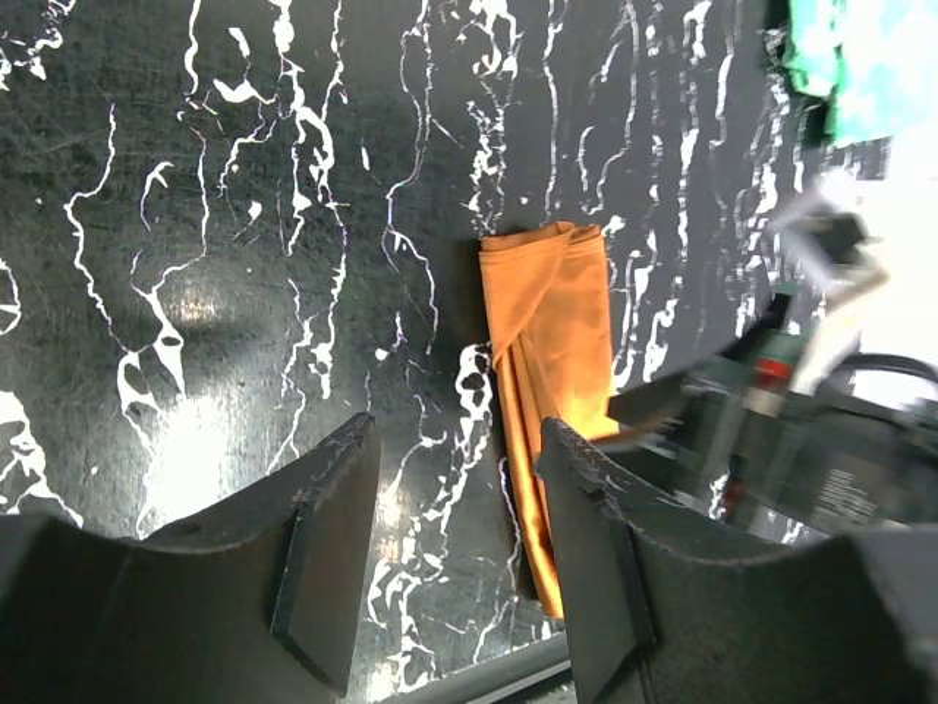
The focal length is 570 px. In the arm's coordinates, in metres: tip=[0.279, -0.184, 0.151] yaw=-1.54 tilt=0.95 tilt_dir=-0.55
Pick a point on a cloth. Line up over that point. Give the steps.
Cloth: at (545, 277)
Where the gripper would land: (279, 369)
Offset right in the image ≈ 0.144 m
Offset up in the image ≈ 0.044 m
Image right, in the arm's axes = (cos(yaw), sin(yaw)) = (cos(-1.54), sin(-1.54)) = (0.031, -1.000)
Image up, in the arm's axes = (-sin(yaw), cos(yaw)) = (1.000, 0.031)
Move = offset right * image right + offset up * image up = 0.144 * (0.031, -1.000) + 0.044 * (1.000, 0.031) = (0.048, -0.143) m
Goal = tip + move = (0.279, -0.184) + (0.048, -0.143) = (0.327, -0.327) m
Distance to move = sqrt(0.048^2 + (-0.143)^2) = 0.151 m
Lined up before the move (within 0.02 m)? 0.151 >= 0.02, so no
